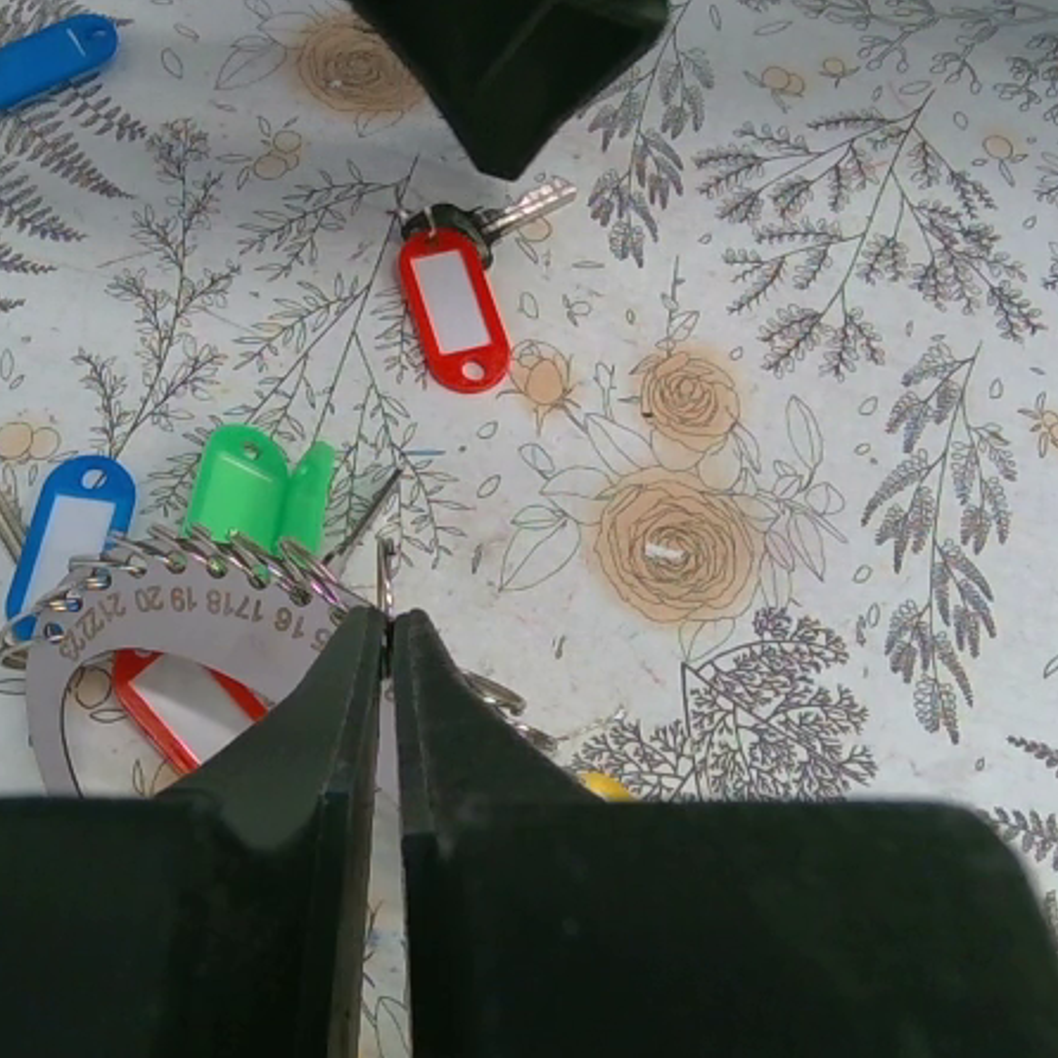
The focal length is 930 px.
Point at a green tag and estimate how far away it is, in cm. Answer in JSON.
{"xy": [250, 492], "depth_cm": 21.3}
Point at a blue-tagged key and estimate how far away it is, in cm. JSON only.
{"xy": [34, 65], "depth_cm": 26.4}
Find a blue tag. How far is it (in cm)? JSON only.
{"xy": [86, 499], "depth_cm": 21.9}
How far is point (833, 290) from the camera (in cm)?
25.3
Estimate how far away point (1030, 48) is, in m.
0.29
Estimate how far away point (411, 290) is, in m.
0.24
